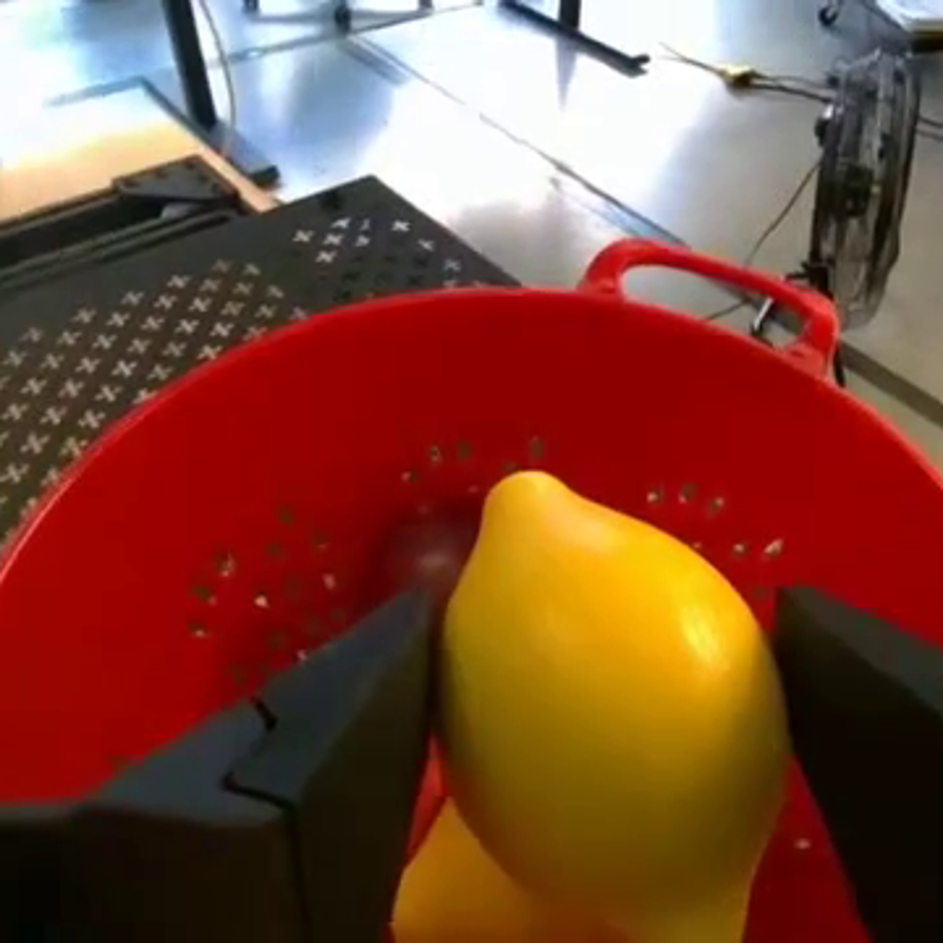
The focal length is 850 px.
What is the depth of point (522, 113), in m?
2.497
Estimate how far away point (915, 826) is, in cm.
7.4
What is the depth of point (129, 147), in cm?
60.1
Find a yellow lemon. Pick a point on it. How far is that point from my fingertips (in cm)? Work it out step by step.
Where the fingertips would meet: pixel (621, 618), depth ≈ 10.9 cm
Yellow lemon: pixel (601, 687), depth ≈ 9.0 cm
Ahead = object depth - fingertip depth = 9.0 - 10.9 = -1.9 cm
Right of the fingertips ≈ -0.4 cm
Down from the fingertips ≈ 0.4 cm
Straight-line distance = √(ahead² + right² + down²) = √((-1.9)² + (-0.4)² + 0.4²) = 2.0 cm
